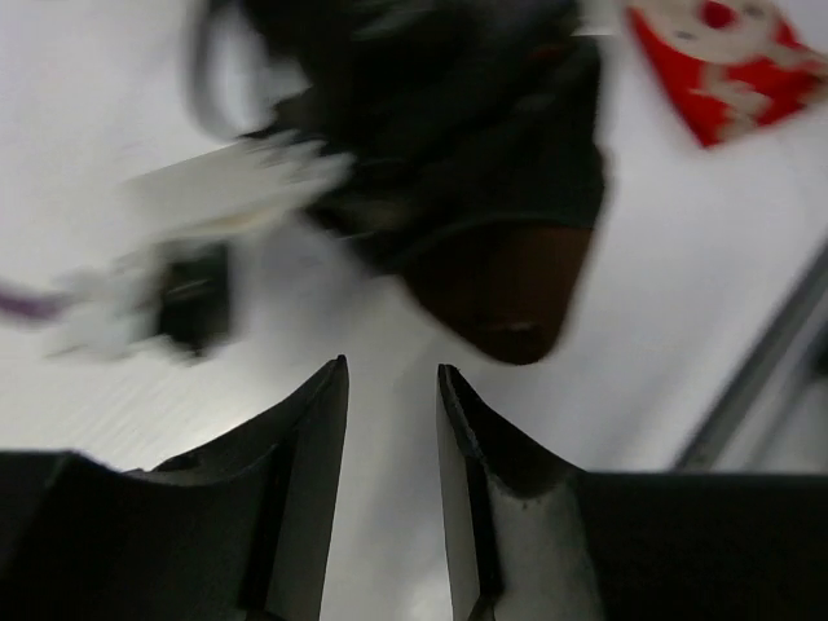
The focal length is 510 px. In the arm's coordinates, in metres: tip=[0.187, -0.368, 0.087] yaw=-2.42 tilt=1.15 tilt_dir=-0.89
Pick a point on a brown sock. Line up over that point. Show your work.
Brown sock: pixel (511, 291)
Spot straight below the gripper: (384, 398)
Offset right in the image: about 0.050 m
Offset up in the image: about 0.041 m
Image right, in the arm's axes = (cos(yaw), sin(yaw)) = (cos(-2.42), sin(-2.42)) = (-0.751, -0.661)
Image up, in the arm's axes = (-sin(yaw), cos(yaw)) = (0.661, -0.751)
Move = offset right * image right + offset up * image up = 0.050 * (-0.751, -0.661) + 0.041 * (0.661, -0.751) = (-0.010, -0.064) m
New position = tip + move = (0.187, -0.368) + (-0.010, -0.064) = (0.177, -0.432) m
Distance to move = sqrt((-0.010)^2 + (-0.064)^2) = 0.065 m
Already lined up (within 0.02 m)? 0.065 >= 0.02, so no
